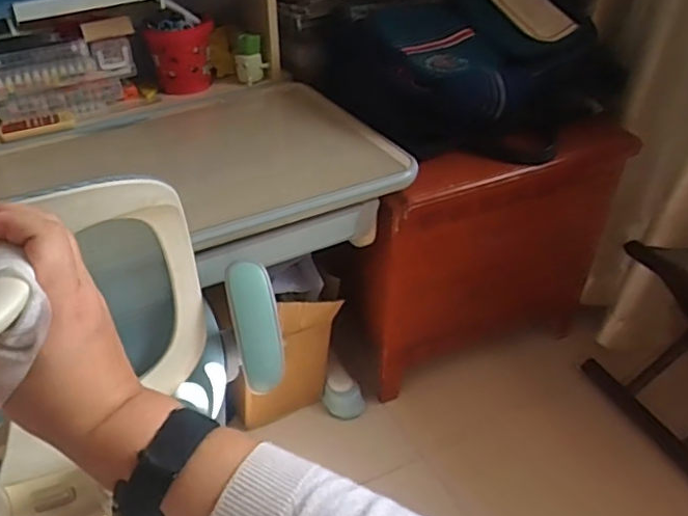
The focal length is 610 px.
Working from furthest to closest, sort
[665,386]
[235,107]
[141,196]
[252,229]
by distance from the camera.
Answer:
1. [665,386]
2. [235,107]
3. [252,229]
4. [141,196]

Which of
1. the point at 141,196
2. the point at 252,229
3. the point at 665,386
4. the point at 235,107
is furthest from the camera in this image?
the point at 665,386

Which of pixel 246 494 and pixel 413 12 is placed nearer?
pixel 246 494

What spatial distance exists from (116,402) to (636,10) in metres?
1.265

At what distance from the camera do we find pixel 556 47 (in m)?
1.060

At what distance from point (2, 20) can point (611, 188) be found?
3.846ft

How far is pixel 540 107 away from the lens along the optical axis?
1067mm

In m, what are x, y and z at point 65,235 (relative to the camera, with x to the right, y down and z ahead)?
(-0.148, -0.012, 0.305)

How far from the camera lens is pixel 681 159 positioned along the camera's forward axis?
1.238 m

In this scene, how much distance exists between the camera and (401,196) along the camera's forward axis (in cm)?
97.6

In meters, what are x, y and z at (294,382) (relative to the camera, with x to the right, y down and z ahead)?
(-0.103, 0.242, 1.165)

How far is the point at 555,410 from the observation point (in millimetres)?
1624

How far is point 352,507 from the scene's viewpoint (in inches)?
11.67

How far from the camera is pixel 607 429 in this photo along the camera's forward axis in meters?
1.570

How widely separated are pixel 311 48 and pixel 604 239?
729 mm

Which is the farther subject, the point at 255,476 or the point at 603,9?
the point at 603,9

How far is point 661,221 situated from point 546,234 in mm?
215

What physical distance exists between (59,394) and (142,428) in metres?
0.046

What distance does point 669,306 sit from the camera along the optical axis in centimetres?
125.8

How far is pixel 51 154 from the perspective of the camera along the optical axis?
1060 millimetres

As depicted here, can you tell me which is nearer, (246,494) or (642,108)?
(246,494)

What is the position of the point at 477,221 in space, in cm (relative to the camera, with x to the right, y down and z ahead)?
(24.7, -6.8, 121.0)

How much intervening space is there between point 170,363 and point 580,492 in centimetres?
131.0
